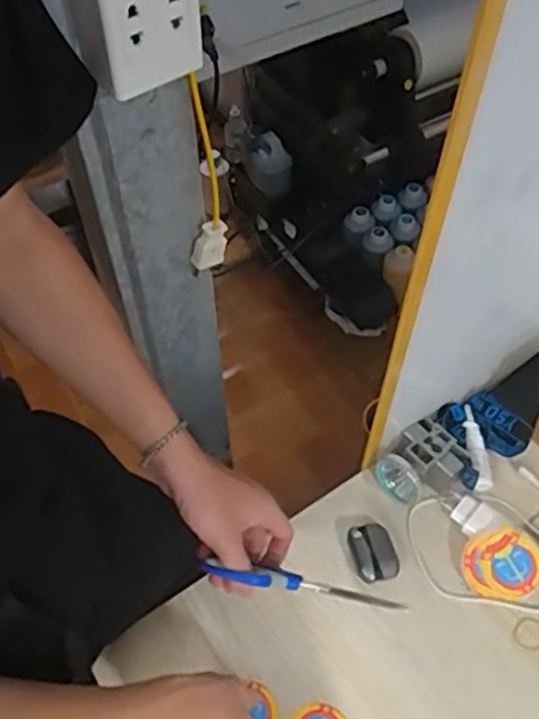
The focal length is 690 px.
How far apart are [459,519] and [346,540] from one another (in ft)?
0.41

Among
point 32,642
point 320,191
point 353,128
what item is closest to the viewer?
point 32,642

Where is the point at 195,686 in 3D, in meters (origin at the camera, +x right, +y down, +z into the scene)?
(-0.062, 0.270, 0.583)

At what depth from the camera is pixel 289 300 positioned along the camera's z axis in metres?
2.04

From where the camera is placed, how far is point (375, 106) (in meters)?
1.60

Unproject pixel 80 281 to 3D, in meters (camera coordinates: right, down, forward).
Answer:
(-0.151, -0.063, 0.548)

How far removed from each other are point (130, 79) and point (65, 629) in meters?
0.41

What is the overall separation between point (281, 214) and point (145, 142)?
1.48 m

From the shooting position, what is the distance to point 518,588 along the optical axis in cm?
74.8

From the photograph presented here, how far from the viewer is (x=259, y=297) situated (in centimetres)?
206.7

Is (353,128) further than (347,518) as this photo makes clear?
Yes

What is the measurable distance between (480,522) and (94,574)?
1.385 feet

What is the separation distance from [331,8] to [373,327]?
861 mm

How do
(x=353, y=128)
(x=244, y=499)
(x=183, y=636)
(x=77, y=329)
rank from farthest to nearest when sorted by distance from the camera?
(x=353, y=128) > (x=183, y=636) > (x=244, y=499) > (x=77, y=329)

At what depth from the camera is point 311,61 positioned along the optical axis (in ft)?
5.34

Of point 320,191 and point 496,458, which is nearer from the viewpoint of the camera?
point 496,458

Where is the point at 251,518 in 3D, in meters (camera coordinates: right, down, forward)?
(-0.016, 0.139, 0.616)

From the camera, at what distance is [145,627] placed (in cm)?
73.0

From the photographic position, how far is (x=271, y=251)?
2.06 meters

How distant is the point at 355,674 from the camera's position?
71.3cm

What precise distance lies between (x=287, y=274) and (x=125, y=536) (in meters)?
1.49

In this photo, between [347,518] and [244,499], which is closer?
[244,499]

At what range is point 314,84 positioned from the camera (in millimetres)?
1668
